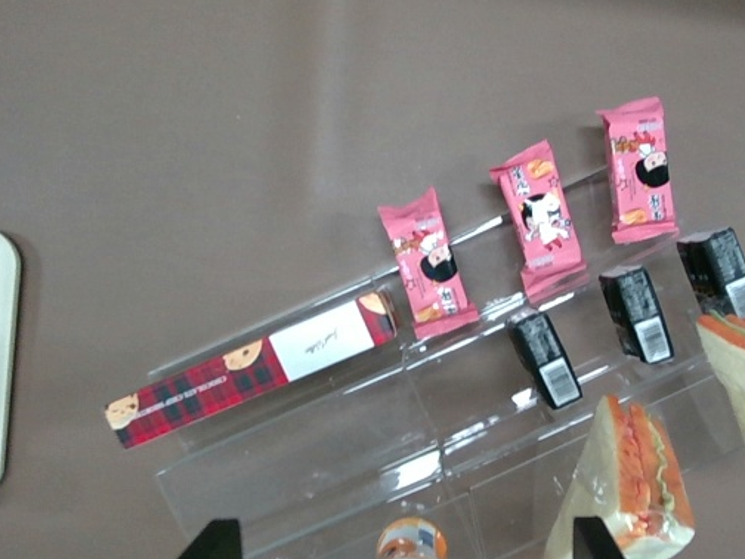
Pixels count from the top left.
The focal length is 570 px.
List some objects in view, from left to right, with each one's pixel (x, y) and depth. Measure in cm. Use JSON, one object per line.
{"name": "pink snack packet", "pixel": [438, 297], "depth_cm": 49.1}
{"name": "pink snack packet", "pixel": [529, 182], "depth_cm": 48.5}
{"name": "small black box", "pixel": [534, 337], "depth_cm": 41.6}
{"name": "small black box", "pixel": [634, 308], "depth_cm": 41.8}
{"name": "pink snack packet", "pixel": [636, 145], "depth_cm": 48.5}

